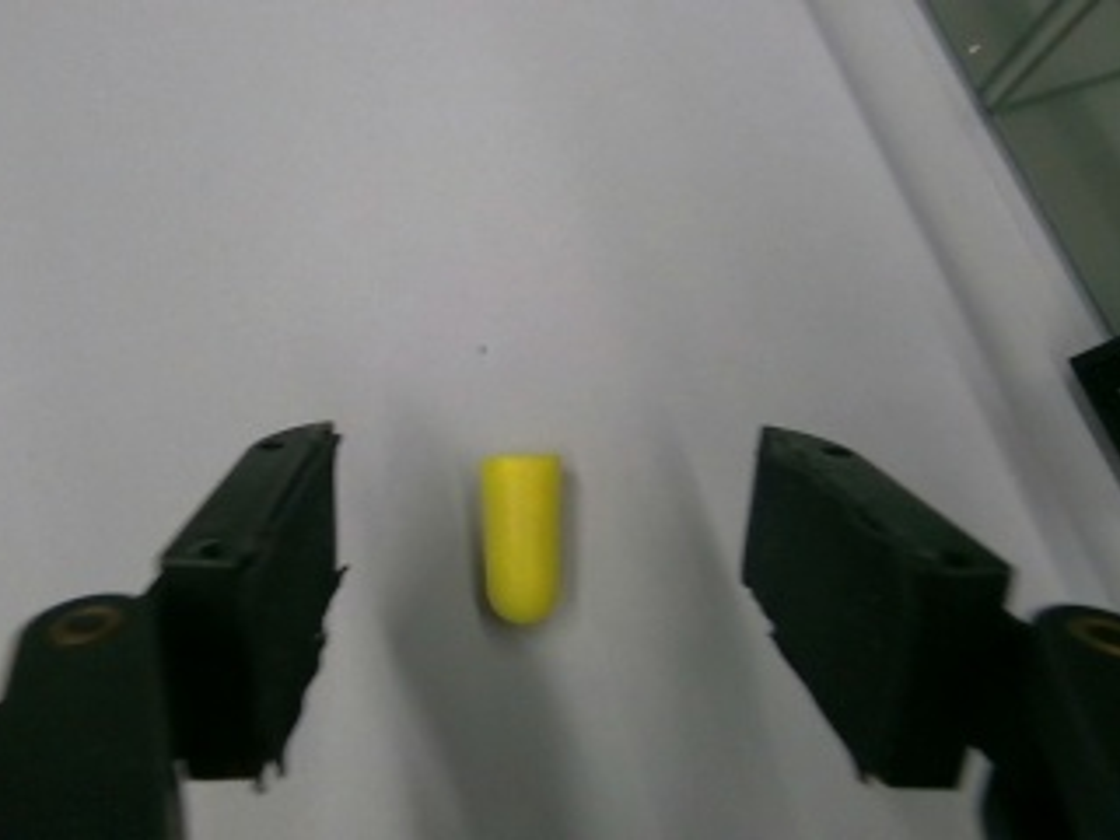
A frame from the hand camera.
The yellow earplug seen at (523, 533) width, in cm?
1.2 cm.
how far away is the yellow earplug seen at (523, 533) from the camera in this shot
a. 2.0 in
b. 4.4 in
b
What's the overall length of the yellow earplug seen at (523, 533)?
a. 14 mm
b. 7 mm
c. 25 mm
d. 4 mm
c
